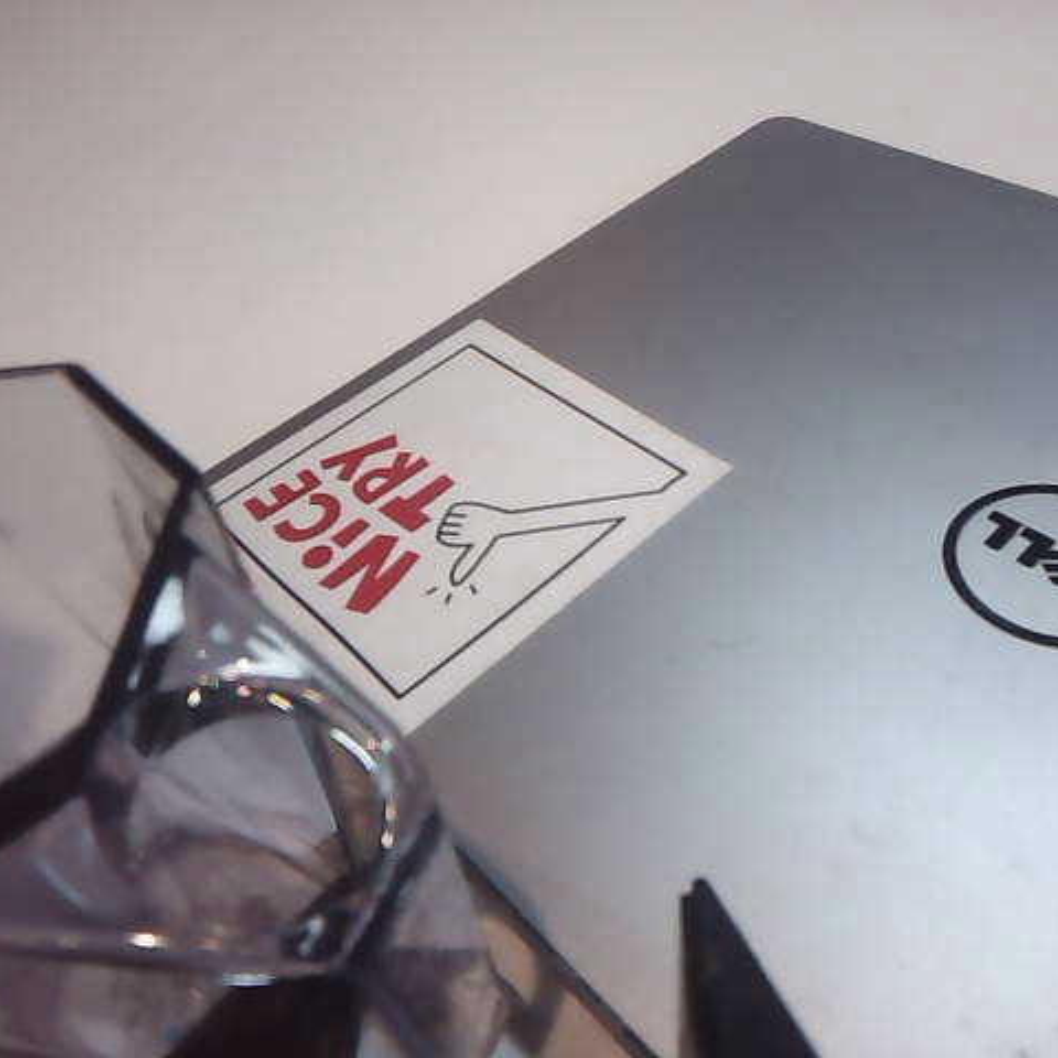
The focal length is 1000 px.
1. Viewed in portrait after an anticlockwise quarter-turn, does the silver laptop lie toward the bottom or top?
top
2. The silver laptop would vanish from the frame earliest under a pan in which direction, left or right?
left
